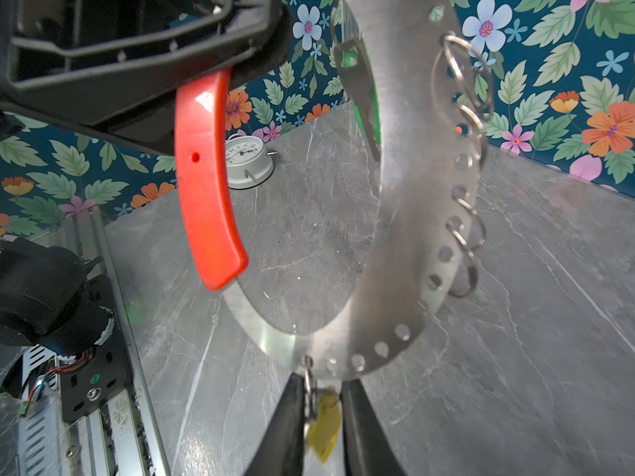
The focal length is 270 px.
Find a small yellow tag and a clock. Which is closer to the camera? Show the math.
Small yellow tag: pixel (323, 430), depth ~ 7.0 cm
Clock: pixel (249, 161), depth ~ 53.3 cm
Compare the depths: 7.0 < 53.3
Closer to the camera: small yellow tag
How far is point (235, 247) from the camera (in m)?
0.085
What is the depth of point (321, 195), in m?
0.518
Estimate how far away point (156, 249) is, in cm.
47.1
